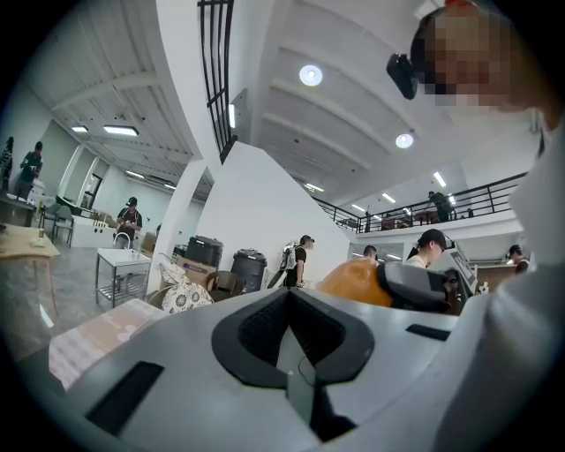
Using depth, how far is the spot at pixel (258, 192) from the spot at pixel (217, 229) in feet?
3.9

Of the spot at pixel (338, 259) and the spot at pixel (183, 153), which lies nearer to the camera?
spot at pixel (183, 153)

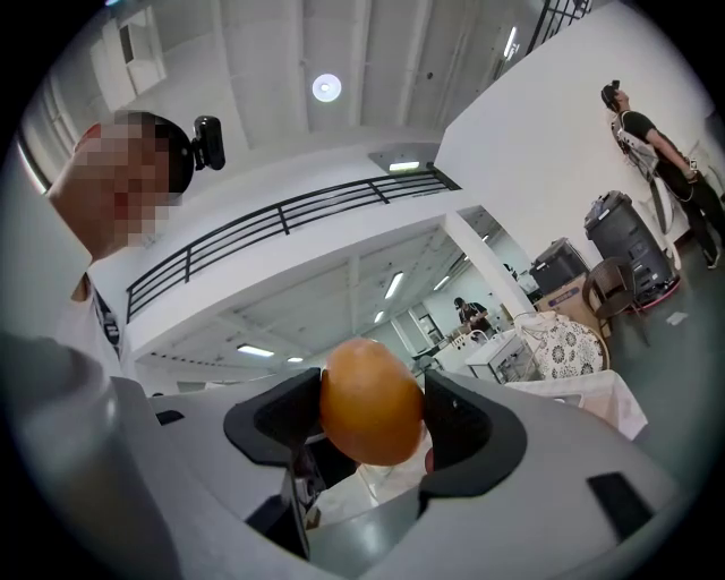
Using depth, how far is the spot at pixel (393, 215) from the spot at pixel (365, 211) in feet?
1.2

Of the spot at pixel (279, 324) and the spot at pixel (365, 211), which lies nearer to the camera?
spot at pixel (365, 211)

